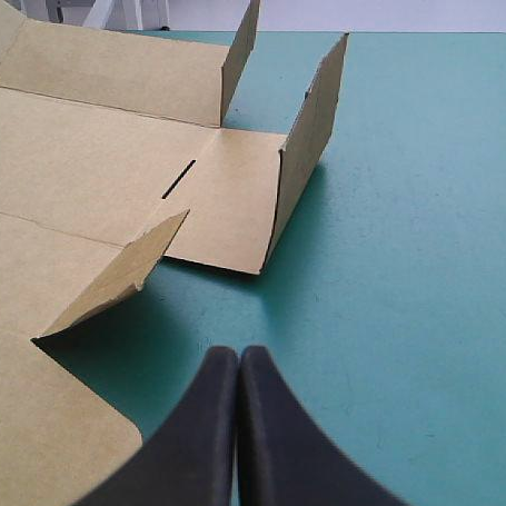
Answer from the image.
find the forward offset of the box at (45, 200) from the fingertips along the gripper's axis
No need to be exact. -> 0.32 m
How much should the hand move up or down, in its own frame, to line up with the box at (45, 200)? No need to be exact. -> Down by 0.05 m
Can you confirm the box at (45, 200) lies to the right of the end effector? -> No
